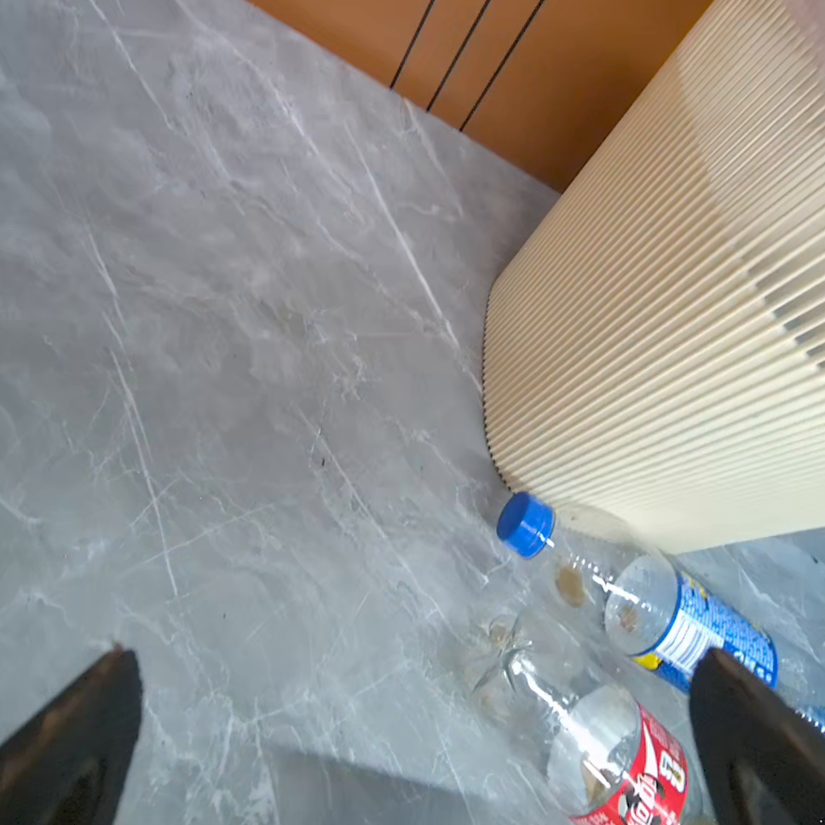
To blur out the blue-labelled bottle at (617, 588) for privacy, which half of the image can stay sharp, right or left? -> left
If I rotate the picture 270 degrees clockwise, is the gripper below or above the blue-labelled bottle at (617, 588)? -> below
